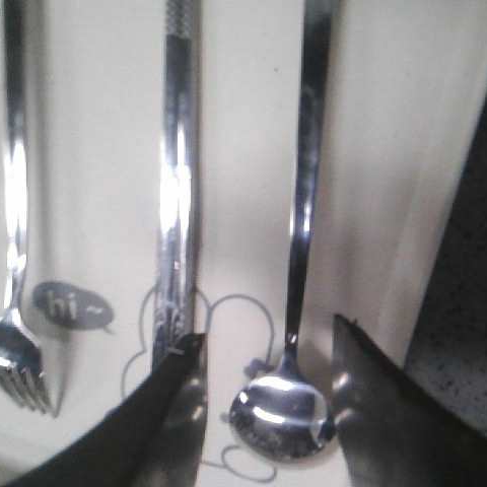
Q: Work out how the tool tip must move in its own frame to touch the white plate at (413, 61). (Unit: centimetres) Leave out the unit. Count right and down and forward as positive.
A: +3.7, -6.6, +4.3
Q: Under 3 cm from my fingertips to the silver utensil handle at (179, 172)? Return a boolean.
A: false
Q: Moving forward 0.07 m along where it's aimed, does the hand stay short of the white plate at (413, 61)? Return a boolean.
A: false
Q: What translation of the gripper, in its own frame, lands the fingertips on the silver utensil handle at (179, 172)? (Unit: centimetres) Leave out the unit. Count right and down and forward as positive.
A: -3.0, -3.3, +5.6
